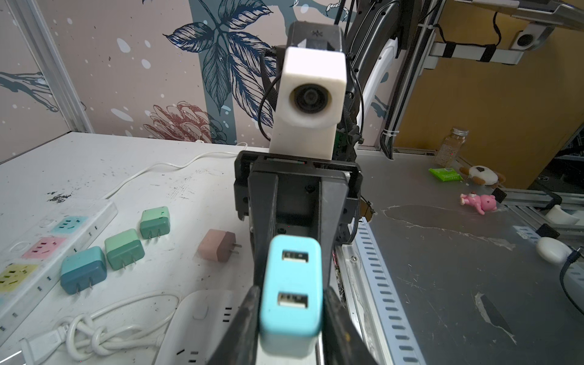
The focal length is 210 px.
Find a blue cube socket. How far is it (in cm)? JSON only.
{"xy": [290, 311], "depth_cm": 8.0}
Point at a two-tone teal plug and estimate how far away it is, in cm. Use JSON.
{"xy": [84, 271], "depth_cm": 27.2}
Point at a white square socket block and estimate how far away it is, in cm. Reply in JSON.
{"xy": [55, 237], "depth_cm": 30.3}
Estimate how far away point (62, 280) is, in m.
0.26
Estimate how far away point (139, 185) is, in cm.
45.9
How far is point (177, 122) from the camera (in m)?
0.68
